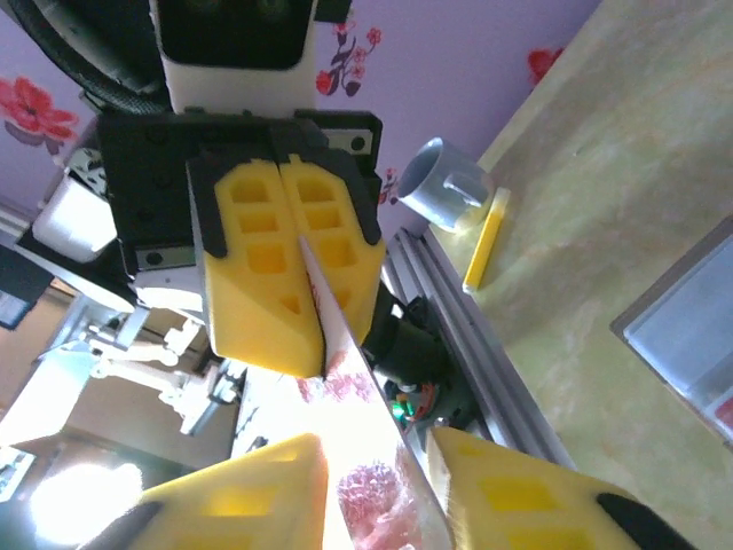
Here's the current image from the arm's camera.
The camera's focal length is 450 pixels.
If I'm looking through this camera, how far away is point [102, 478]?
approx. 37.3 inches
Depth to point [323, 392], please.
approx. 4.4 inches
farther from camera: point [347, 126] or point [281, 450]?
point [347, 126]
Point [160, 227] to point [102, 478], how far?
approx. 40.8 inches
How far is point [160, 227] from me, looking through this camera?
approx. 6.3 inches
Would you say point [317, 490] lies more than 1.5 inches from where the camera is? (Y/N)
Y
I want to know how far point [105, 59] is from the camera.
approx. 7.1 inches
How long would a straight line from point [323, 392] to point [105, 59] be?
approx. 6.6 inches
